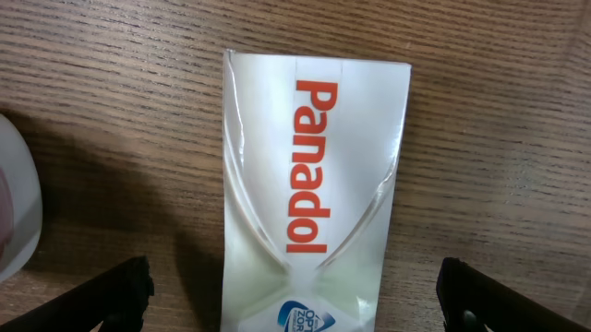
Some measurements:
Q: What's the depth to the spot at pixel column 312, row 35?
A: approximately 100 mm
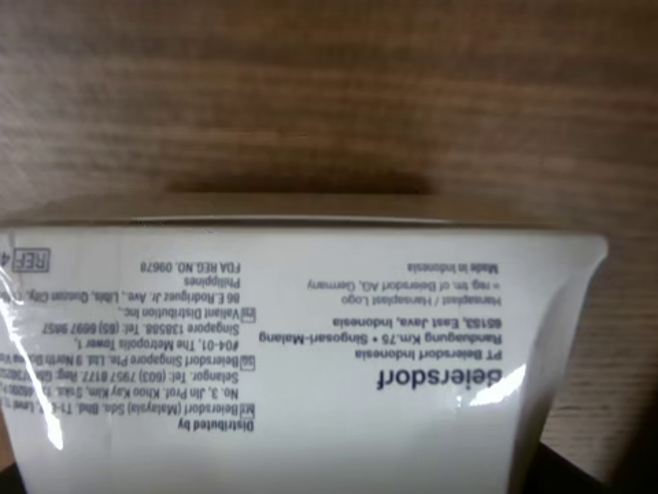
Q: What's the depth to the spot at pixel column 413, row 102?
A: approximately 96 mm
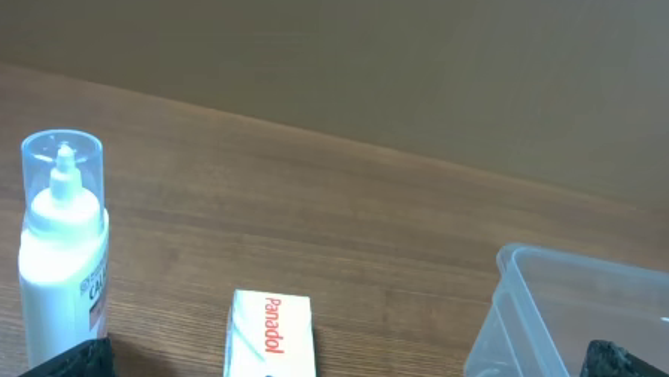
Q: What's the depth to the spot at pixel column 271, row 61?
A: approximately 570 mm
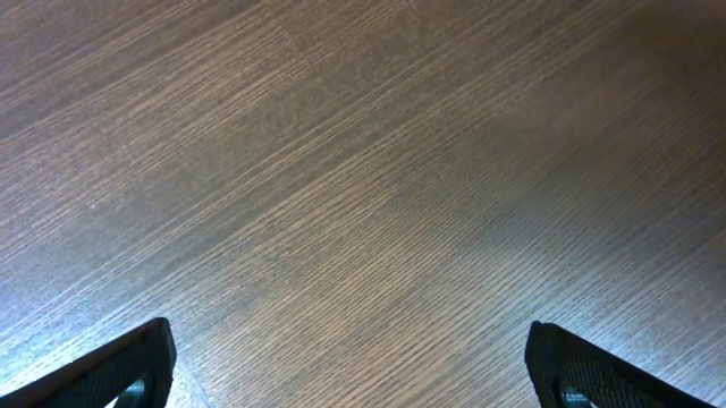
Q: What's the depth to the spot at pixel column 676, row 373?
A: approximately 229 mm
